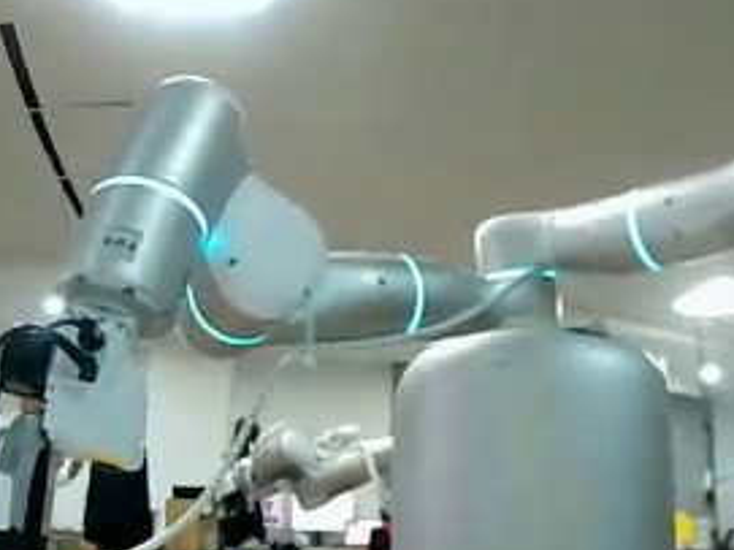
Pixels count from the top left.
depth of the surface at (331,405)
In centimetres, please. roughly 492.9cm
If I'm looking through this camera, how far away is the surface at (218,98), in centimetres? roughly 44.1cm
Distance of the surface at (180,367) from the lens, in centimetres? roughly 476.9cm
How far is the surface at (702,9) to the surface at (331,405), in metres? roughly 4.135m
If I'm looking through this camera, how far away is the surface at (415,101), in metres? roughly 2.490m
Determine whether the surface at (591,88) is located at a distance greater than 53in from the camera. yes
